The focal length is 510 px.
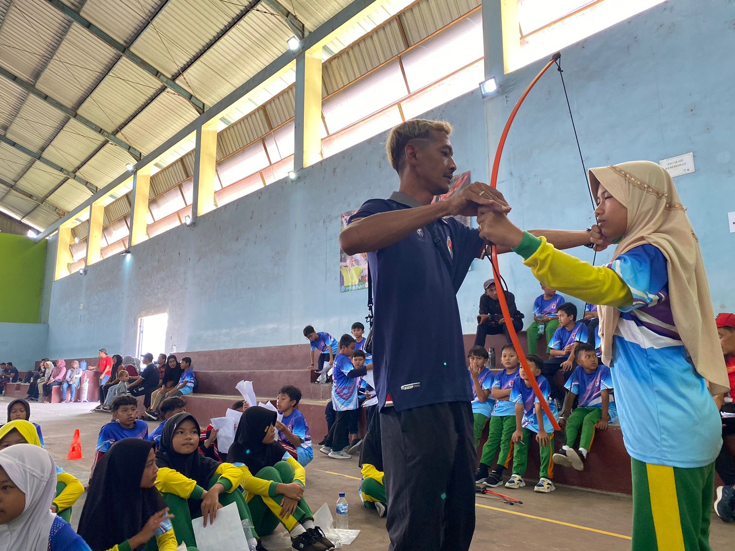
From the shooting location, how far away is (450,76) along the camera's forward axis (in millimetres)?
7688

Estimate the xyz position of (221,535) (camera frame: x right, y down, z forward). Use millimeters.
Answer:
(-687, 1221, 2410)

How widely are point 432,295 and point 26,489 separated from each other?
4.46 feet

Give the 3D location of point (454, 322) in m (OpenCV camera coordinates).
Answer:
(0.22, 0.12, 1.32)

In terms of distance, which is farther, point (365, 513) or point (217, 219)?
point (217, 219)

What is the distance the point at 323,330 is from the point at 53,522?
6.77 m

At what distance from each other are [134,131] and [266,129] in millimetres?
4564

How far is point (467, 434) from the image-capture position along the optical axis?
1264 millimetres

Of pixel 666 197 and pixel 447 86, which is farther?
pixel 447 86

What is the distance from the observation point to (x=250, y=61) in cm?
1006

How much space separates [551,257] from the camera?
1.26 meters

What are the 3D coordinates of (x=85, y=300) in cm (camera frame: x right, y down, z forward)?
(-947, 86, 1723)

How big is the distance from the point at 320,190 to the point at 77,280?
1331 cm

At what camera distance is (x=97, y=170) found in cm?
1584

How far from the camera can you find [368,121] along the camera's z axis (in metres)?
8.96

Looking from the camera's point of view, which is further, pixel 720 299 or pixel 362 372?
pixel 362 372

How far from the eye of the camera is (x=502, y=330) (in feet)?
18.1

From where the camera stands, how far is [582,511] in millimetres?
3205

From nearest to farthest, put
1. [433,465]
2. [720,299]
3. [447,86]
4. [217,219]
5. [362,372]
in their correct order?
[433,465]
[720,299]
[362,372]
[447,86]
[217,219]

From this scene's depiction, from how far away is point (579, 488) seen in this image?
12.6 ft

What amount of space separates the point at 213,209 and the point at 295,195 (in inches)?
129

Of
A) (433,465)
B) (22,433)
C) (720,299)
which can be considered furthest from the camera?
(720,299)

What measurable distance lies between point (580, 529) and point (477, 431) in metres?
1.65
